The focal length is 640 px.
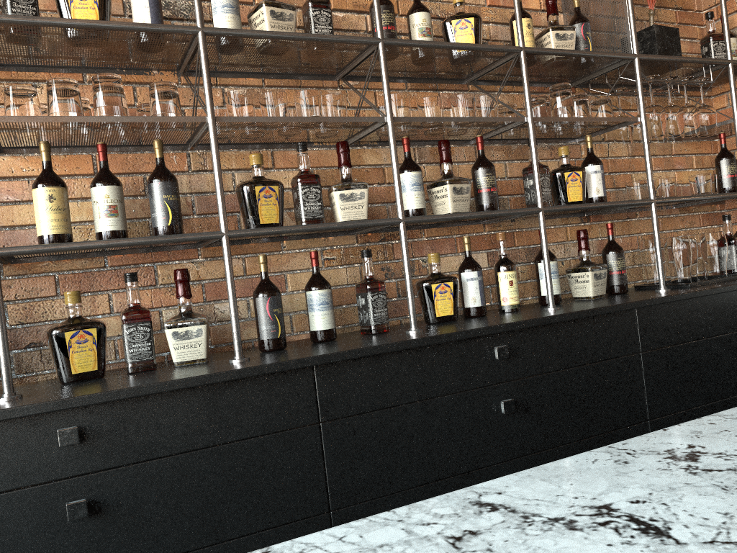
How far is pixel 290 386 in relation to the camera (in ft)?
5.60

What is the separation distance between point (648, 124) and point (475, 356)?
1347 mm

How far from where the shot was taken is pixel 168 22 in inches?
82.3

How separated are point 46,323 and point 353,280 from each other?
3.31ft

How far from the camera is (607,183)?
9.48 feet

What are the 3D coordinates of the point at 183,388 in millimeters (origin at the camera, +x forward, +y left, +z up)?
(1554, 450, -273)

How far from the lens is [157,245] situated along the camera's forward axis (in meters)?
1.98

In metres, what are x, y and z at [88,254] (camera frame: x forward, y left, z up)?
(1.95, 0.86, 0.07)

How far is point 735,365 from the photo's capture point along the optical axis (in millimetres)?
2477

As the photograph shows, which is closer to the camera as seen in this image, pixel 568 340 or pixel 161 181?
pixel 161 181

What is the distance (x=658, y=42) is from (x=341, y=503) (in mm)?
2261

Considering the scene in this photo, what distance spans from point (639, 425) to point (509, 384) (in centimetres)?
59

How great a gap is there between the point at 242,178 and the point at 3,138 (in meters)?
0.71

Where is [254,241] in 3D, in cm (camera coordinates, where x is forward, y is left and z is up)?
(218, 39, 12)

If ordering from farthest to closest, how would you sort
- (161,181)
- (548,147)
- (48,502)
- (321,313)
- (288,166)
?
(548,147)
(288,166)
(321,313)
(161,181)
(48,502)

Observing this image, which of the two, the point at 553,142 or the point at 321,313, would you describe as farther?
the point at 553,142

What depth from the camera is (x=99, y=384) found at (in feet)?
5.31

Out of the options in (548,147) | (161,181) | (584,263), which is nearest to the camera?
(161,181)

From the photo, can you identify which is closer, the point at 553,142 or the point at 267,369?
the point at 267,369

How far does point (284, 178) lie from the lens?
7.34 ft

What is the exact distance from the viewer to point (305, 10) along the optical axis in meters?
2.08

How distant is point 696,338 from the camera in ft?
7.84

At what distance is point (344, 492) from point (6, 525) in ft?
2.67
